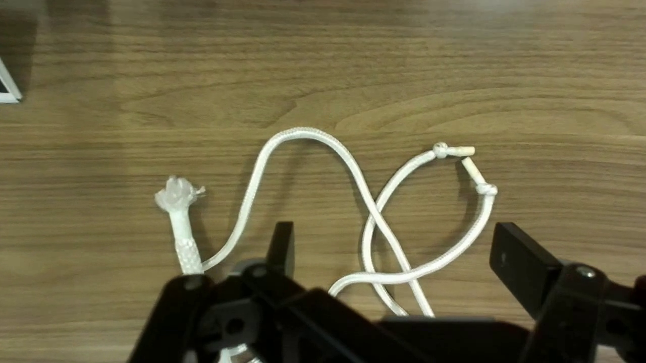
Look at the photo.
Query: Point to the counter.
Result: <555, 110>
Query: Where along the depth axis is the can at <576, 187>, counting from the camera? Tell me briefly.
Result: There isn't a can in this view.
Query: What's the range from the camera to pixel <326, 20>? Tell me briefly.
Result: Pixel <326, 20> lies at roughly 231mm from the camera.
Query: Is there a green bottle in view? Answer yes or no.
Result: No.
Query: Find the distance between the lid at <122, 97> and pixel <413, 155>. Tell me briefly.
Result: I don't see any lid in this image.
